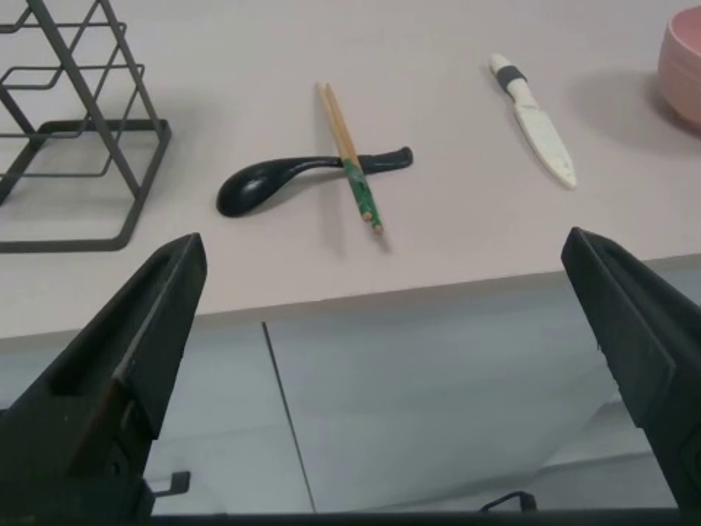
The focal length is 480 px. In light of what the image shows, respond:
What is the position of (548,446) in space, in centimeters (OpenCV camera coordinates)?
(30.3, 28.1, 72.4)

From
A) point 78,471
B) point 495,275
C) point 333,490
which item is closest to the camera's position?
point 78,471

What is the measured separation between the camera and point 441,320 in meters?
0.345

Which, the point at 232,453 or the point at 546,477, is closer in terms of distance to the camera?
the point at 232,453

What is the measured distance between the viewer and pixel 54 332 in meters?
0.275

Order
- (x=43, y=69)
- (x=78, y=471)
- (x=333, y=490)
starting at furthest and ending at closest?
(x=333, y=490), (x=43, y=69), (x=78, y=471)

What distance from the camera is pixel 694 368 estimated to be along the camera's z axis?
0.077 meters

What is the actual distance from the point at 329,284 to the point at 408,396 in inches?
8.25

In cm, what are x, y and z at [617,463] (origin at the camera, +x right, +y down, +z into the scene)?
(53.1, 40.1, 93.6)

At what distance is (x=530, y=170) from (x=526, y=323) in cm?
12.0

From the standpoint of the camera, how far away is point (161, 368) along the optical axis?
95mm

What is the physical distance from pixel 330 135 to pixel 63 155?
0.710 ft

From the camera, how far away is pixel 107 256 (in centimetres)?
31.1

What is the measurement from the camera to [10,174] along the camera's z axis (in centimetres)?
34.1

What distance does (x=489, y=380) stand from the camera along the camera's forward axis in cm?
45.7

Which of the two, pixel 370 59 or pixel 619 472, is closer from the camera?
pixel 370 59

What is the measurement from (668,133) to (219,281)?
0.396 meters

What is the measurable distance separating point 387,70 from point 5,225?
36.1cm

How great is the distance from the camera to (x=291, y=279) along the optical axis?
296 mm

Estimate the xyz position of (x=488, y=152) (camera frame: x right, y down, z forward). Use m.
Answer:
(0.112, -0.090, 0.389)

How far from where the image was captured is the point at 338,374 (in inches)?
15.49

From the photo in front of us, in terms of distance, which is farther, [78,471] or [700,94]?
[700,94]

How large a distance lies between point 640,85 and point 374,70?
26.5cm
